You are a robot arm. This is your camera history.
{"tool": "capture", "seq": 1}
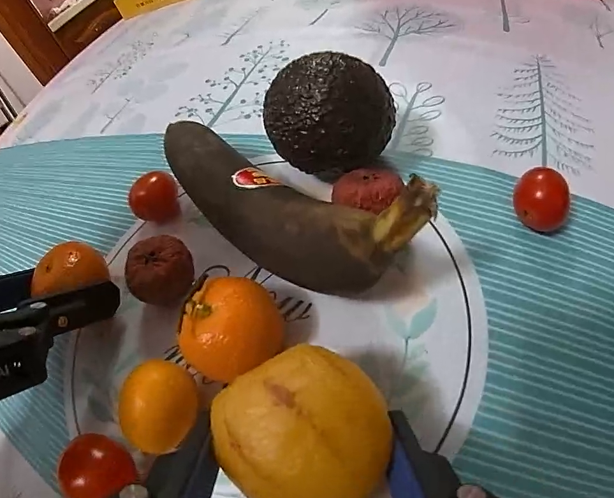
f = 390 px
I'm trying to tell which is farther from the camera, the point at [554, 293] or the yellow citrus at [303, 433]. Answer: The point at [554, 293].
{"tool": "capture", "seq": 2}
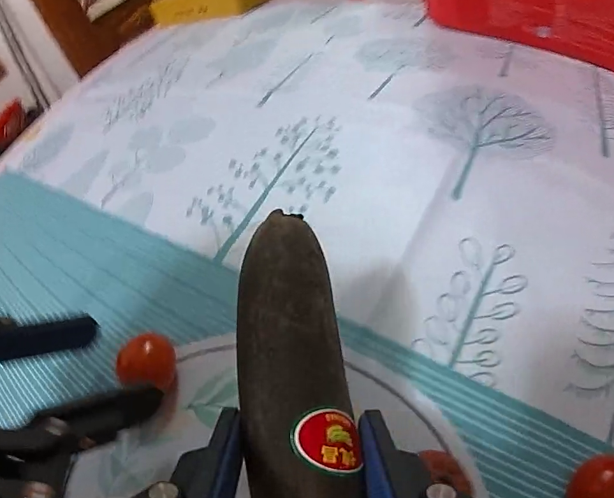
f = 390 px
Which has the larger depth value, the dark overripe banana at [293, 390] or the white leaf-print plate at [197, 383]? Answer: The white leaf-print plate.
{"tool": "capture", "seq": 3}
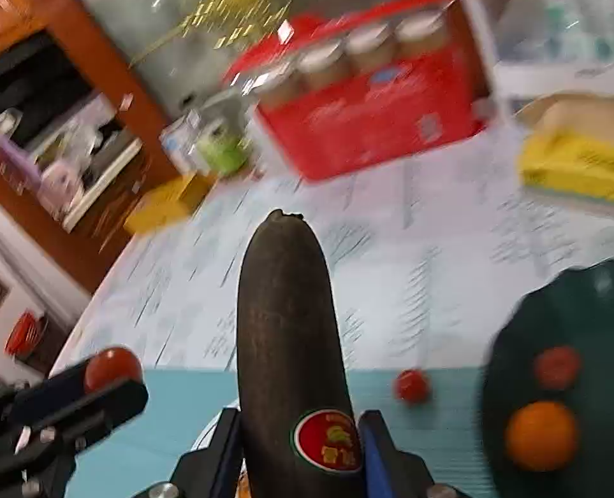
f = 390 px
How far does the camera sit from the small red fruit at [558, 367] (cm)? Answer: 21.3 cm.
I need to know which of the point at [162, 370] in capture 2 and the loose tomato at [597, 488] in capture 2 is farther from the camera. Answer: The point at [162, 370] in capture 2.
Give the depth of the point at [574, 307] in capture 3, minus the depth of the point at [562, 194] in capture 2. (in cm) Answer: 6.7 cm.
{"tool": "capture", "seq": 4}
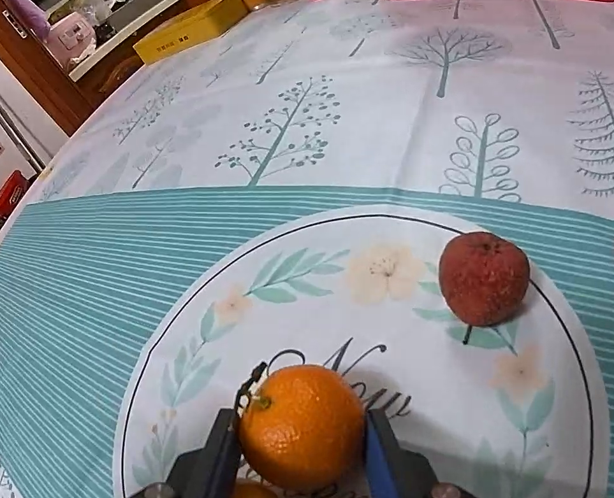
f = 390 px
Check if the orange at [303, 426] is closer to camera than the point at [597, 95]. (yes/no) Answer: Yes.
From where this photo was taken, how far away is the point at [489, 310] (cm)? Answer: 11.5 cm.
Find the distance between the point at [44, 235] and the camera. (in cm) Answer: 33.1 cm.
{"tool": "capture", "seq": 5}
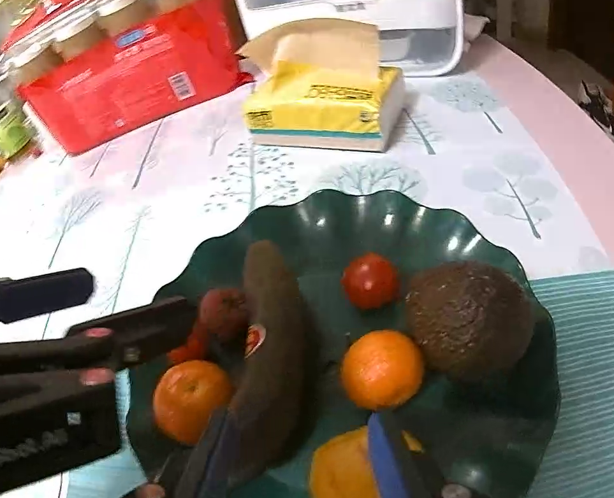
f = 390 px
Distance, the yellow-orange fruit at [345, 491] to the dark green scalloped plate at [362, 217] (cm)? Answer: 17.7 cm.
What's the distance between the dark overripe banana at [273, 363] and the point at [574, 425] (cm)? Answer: 16.7 cm.
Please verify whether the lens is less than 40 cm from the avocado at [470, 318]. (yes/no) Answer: Yes.
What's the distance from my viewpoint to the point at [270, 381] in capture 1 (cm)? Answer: 9.1 cm.
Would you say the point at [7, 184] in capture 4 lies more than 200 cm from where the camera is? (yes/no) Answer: No.
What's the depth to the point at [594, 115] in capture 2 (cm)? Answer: 22.2 cm.
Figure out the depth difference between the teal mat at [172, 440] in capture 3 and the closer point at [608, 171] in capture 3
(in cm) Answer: 6.5 cm.
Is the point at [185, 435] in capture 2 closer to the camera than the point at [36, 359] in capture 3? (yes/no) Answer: Yes.
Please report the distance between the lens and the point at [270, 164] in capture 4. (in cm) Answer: 23.3 cm.
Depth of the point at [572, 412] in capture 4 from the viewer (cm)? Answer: 9.6 cm.
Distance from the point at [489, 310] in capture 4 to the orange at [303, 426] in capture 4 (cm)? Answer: 6.9 cm.
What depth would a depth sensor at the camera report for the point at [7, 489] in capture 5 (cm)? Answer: 5.3 cm.
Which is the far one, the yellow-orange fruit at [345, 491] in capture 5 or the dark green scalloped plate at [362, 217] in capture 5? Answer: The dark green scalloped plate.
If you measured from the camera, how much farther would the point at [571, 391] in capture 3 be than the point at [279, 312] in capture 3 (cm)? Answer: 10.7 cm.
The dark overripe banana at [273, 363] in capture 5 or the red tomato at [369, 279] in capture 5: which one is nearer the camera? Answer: The dark overripe banana.
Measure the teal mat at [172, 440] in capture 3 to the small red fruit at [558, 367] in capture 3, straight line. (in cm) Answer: 36.2 cm.
